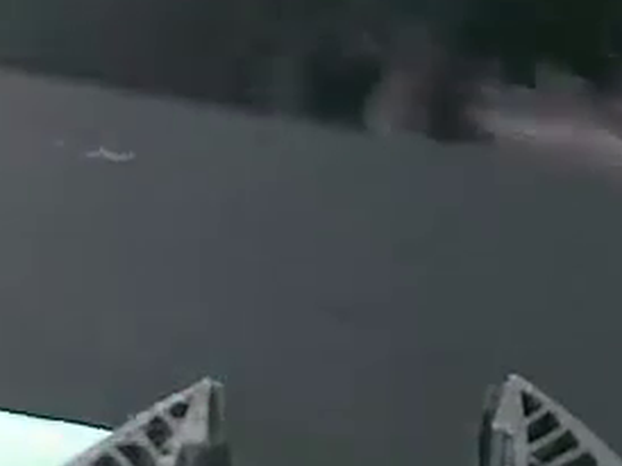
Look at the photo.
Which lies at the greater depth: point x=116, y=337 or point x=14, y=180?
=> point x=14, y=180
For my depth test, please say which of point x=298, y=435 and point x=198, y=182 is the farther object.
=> point x=198, y=182
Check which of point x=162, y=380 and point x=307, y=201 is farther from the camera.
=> point x=307, y=201
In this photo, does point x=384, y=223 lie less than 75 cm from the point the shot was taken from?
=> yes
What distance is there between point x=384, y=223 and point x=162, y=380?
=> ~12.0 cm
